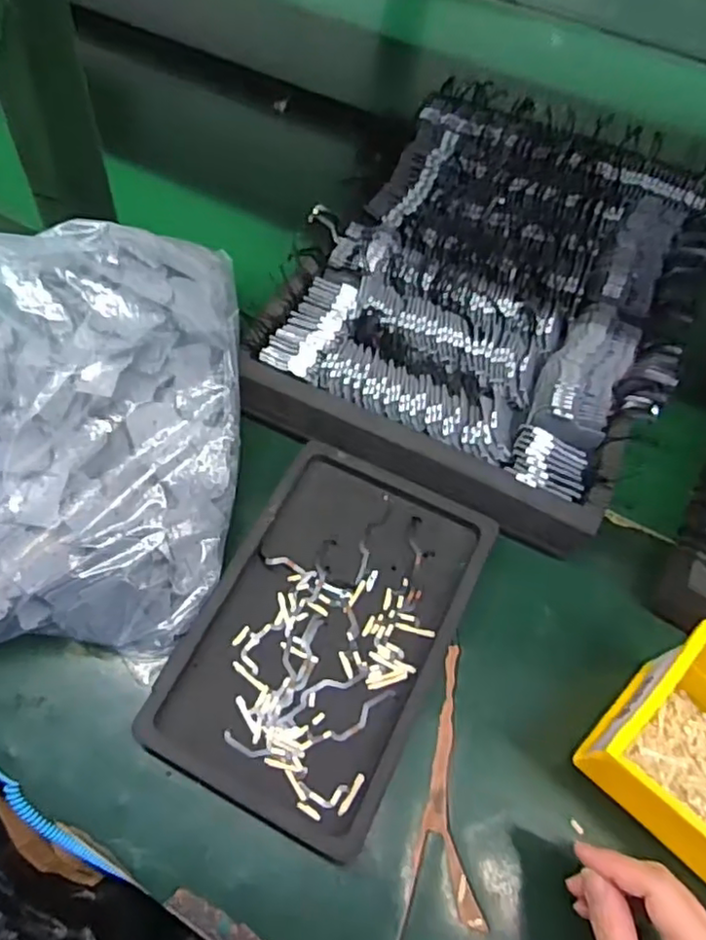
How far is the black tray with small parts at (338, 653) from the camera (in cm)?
43.1
